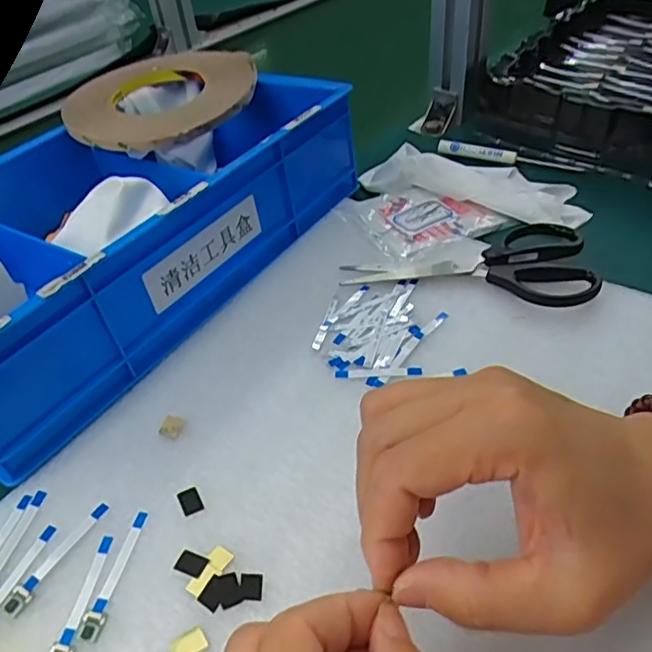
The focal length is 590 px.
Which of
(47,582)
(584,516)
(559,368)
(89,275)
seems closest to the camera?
(584,516)

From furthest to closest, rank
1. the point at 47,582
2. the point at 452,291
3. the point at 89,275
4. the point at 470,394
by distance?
the point at 452,291, the point at 89,275, the point at 47,582, the point at 470,394

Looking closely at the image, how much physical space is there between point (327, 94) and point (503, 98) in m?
0.17

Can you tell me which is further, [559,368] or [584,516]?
[559,368]

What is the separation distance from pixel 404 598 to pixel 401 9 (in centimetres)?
59.8

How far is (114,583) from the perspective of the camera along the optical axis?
27.0 centimetres

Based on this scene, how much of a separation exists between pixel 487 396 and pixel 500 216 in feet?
0.93

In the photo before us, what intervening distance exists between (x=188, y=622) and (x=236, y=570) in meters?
0.03

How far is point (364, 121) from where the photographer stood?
28.62 inches

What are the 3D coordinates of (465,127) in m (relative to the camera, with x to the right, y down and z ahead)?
(0.134, -0.191, 0.565)

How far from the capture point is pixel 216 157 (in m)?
0.57

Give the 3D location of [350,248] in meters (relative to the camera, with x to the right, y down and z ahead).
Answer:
(0.018, -0.056, 0.428)

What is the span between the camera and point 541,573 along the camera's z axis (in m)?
0.19

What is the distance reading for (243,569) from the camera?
27.1 centimetres

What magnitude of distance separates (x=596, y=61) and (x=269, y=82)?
0.32m

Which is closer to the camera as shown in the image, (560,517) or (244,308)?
(560,517)

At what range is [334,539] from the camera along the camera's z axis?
0.28 metres

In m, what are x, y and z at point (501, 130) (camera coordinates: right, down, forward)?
(0.159, -0.177, 0.533)

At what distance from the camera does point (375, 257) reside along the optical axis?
42.2cm

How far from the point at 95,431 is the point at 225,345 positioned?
9.1 centimetres

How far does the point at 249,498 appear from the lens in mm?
297

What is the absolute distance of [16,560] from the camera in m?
0.28

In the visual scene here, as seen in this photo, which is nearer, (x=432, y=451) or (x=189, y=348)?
(x=432, y=451)
